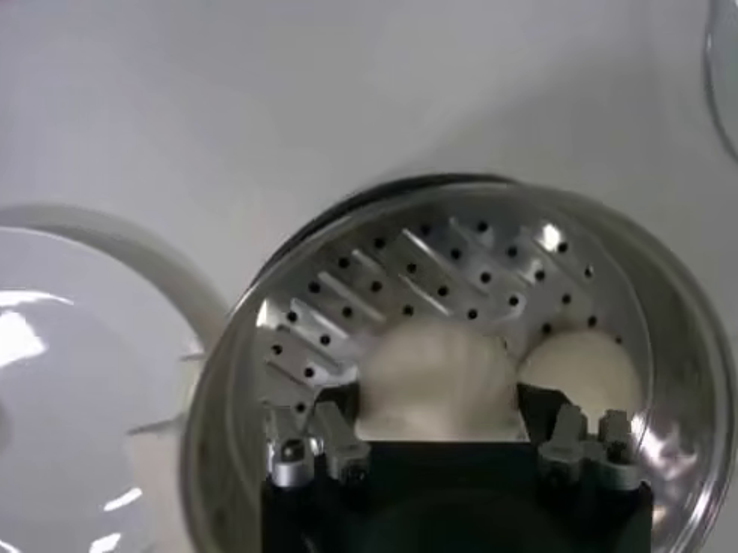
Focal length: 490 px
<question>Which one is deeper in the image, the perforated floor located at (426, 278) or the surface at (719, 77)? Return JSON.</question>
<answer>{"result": "surface at (719, 77)"}</answer>
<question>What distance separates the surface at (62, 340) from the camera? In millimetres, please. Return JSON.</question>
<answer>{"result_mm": 445}</answer>
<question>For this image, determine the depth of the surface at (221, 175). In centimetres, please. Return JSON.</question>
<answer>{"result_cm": 42.5}</answer>
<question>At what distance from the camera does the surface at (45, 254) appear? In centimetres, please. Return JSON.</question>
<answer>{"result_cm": 41.9}</answer>
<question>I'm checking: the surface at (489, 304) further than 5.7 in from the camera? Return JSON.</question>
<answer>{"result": true}</answer>
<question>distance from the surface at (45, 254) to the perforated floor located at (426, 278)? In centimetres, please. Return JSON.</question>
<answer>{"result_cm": 31.6}</answer>
